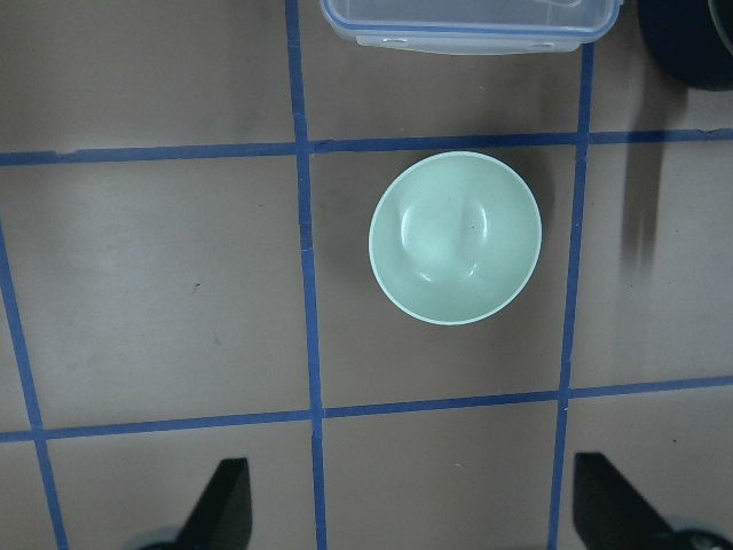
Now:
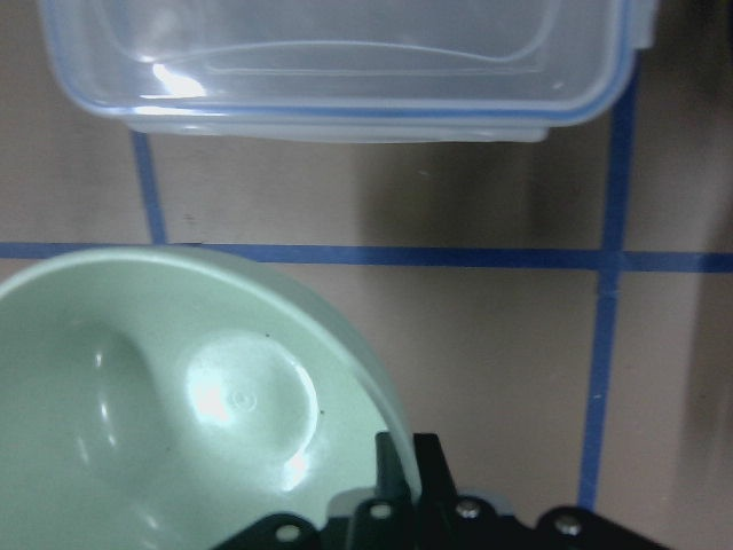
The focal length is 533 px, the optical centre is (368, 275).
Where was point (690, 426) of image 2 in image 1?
[626, 238]
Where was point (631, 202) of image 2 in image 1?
[592, 103]
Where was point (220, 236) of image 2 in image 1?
[346, 134]
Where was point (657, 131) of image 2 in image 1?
[604, 62]
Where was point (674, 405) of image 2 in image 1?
[617, 225]
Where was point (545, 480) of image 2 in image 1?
[549, 285]
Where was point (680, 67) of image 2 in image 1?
[613, 27]
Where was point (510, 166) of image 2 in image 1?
[528, 83]
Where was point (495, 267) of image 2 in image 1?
[520, 146]
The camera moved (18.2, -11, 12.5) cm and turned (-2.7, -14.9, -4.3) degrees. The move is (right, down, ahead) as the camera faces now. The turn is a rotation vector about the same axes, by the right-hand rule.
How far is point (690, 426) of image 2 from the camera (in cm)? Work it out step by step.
Match in image 1: (626, 238)
Lens distortion: small
Corrected for the turn = (626, 238) rotated by (2.7, 14.9, 4.3) degrees = (832, 232)
Disparity in y = 232 - 426 = -194 px
Pixels from centre = 232 - 275 = -43 px
Depth = (focal length · move down - pixels from centre · move ahead) / disparity = (533 · (-11) - (-43) · 12.5) / (-194) = (-5863 - (-537.5)) / (-194) = -5325.5 / (-194) = 27.5 cm
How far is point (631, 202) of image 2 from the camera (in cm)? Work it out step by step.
Match in image 1: (592, 103)
Lens distortion: small
Corrected for the turn = (592, 103) rotated by (2.7, 14.9, 4.3) degrees = (803, 69)
Disparity in x = 803 - 631 = 172 px
Pixels from centre = 803 - 368 = 435 px
Depth = (focal length · move right - pixels from centre · move ahead) / disparity = (533 · 18.2 - 435 · 12.5) / 172 = (9700.6 - 5437.5) / 172 = 4263.1 / 172 = 24.8 cm
